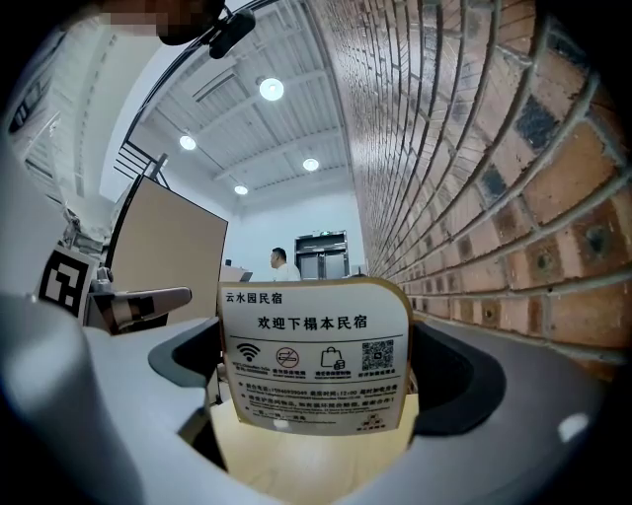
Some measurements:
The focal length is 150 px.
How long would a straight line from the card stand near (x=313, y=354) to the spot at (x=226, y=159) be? 20.9 ft
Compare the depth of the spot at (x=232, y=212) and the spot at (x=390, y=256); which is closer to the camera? the spot at (x=390, y=256)
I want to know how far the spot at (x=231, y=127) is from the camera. 11.1 ft
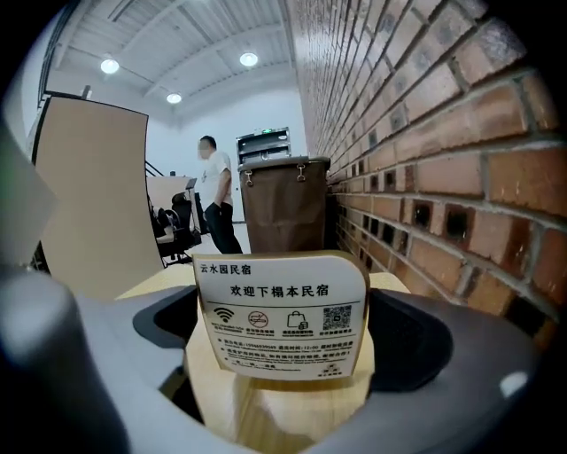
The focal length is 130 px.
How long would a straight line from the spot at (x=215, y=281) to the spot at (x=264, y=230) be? 1.7 ft
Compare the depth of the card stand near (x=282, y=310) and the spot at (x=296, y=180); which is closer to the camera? the card stand near (x=282, y=310)
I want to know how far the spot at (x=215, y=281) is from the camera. 0.3 ft
